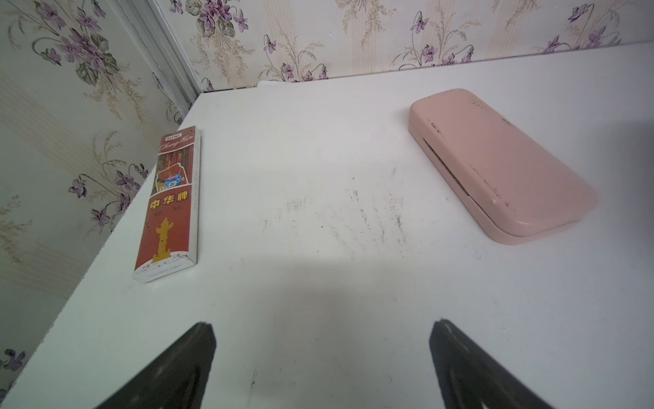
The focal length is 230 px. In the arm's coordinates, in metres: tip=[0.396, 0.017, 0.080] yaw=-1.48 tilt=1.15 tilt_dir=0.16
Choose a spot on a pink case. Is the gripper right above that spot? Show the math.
Pink case: pixel (525, 196)
Where the gripper would land: (339, 357)
Offset right in the picture ≈ 0.145 m
Offset up in the picture ≈ 0.088 m
Picture right, in the arm's axes = (cos(yaw), sin(yaw)) = (cos(-1.48), sin(-1.48)) = (0.091, -0.996)
Picture up, in the arm's axes = (-sin(yaw), cos(yaw)) = (0.996, 0.091)
Move = offset right × picture right + offset up × picture up = 0.145 × (0.091, -0.996) + 0.088 × (0.996, 0.091) = (0.101, -0.136) m
Target = tip + move = (0.396, 0.017) + (0.101, -0.136) = (0.497, -0.119) m
Distance to move = √(0.101² + (-0.136)²) = 0.169 m
Lined up (within 0.02 m)? 0.169 ≥ 0.02, so no
